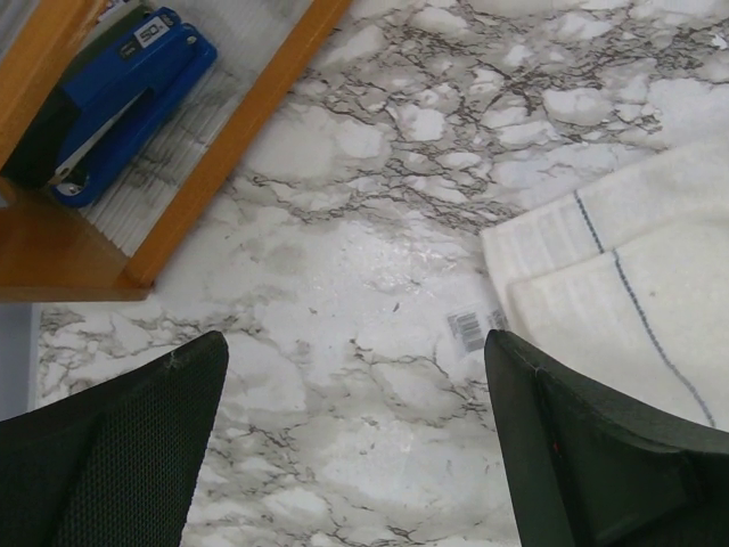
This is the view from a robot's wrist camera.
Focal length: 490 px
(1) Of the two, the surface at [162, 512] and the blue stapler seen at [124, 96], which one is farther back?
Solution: The blue stapler seen at [124, 96].
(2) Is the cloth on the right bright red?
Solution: No, the cloth is white with dark stripes.
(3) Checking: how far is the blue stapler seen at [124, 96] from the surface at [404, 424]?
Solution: 10.7 inches.
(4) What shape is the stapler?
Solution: Long and narrow
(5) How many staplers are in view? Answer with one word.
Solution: One
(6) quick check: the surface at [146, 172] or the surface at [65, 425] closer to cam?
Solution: The surface at [65, 425].
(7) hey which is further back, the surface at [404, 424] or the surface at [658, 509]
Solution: The surface at [404, 424].
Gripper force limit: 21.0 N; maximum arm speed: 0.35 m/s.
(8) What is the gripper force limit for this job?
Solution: The gripper force limit is 21.0 N.
